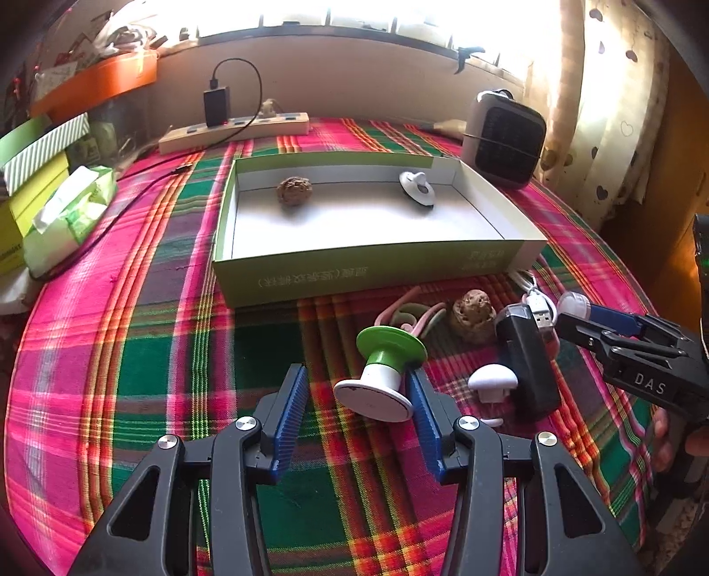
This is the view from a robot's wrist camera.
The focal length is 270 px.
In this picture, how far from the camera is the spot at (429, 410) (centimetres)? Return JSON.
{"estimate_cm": 8.5}
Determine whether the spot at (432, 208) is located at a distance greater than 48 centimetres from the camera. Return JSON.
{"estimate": false}
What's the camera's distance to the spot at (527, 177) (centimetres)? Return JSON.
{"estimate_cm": 30.5}
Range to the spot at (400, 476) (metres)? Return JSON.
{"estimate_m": 0.101}
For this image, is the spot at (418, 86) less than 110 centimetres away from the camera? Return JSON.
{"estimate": true}
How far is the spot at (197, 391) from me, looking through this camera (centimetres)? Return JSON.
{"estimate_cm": 11.4}
